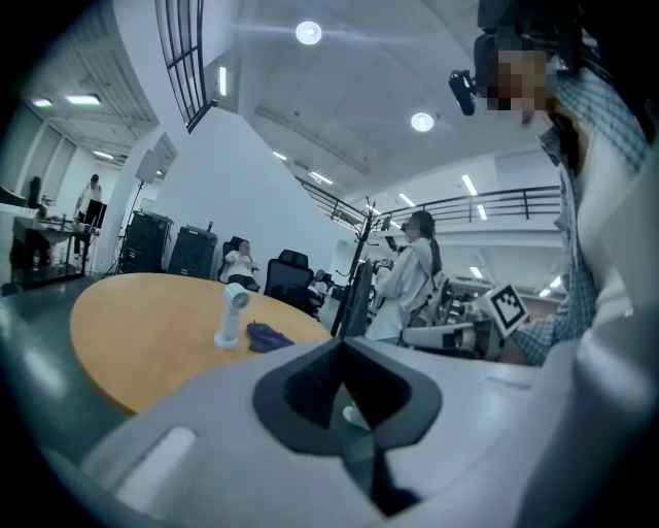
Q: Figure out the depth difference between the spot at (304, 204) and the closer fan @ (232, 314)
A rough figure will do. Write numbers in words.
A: two hundred eighty-nine centimetres
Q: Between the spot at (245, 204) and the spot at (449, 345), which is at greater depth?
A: the spot at (245, 204)
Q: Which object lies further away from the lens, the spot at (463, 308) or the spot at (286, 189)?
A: the spot at (286, 189)
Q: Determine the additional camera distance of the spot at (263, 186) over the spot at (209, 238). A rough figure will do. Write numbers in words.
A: eighty-six centimetres
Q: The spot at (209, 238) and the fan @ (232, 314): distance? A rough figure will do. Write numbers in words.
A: two hundred twenty centimetres
